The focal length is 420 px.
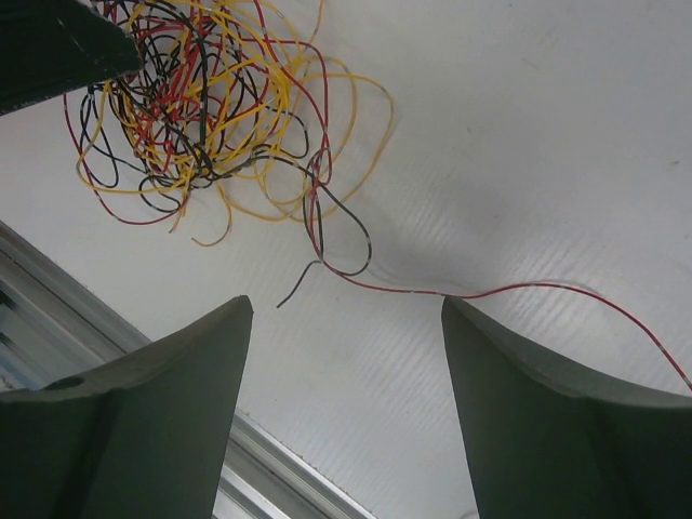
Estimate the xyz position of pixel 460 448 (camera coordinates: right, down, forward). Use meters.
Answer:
(0.066, 0.112, 0.246)

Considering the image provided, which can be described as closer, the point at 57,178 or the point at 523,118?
the point at 523,118

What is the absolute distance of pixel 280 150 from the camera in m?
0.26

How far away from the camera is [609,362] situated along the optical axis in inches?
8.69

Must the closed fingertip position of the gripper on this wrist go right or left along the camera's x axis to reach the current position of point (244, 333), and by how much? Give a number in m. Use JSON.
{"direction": "left", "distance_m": 0.034}

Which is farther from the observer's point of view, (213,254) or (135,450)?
(213,254)

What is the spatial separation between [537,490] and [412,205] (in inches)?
7.09

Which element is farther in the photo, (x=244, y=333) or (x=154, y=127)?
(x=154, y=127)

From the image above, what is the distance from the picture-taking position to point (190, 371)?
0.10 m

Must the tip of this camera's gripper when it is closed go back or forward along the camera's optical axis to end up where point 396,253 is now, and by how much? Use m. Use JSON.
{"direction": "forward", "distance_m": 0.097}

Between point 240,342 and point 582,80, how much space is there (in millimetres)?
209

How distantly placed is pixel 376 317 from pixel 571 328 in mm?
106

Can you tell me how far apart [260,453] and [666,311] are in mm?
256

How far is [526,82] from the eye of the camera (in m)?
0.22

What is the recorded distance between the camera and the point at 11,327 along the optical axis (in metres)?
0.33

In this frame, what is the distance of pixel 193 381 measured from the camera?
0.10 metres

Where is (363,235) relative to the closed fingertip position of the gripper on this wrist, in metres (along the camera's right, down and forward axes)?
(0.010, -0.032, 0.100)

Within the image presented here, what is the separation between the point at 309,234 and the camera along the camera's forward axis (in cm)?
25.8

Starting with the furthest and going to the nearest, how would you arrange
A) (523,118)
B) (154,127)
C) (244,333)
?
(154,127), (523,118), (244,333)

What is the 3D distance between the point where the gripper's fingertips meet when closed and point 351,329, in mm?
110

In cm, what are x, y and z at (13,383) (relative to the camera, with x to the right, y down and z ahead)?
(-26.7, 10.0, 33.0)

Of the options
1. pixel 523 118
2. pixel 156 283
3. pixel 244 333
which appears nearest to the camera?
pixel 244 333

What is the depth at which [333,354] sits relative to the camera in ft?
0.86

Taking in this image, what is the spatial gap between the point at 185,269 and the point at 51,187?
0.12m

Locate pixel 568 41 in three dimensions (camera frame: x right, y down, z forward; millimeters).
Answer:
(113, -111, 215)

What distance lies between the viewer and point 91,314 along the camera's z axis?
30.8 cm
